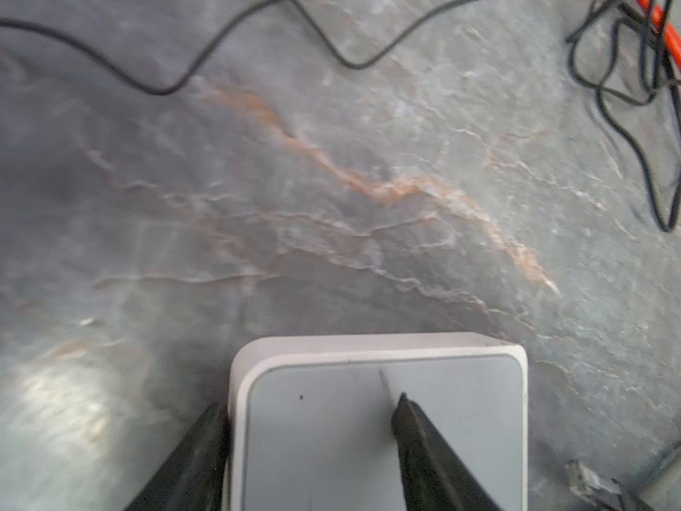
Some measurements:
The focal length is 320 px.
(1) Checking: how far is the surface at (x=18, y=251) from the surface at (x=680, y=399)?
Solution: 0.318 meters.
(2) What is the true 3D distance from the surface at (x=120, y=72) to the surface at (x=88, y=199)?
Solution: 0.038 meters.
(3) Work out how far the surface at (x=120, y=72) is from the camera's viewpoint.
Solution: 0.089 meters.
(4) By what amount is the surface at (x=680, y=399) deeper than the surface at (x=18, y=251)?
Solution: 0.127 meters.
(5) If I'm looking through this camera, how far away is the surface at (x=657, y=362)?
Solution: 0.198 meters.
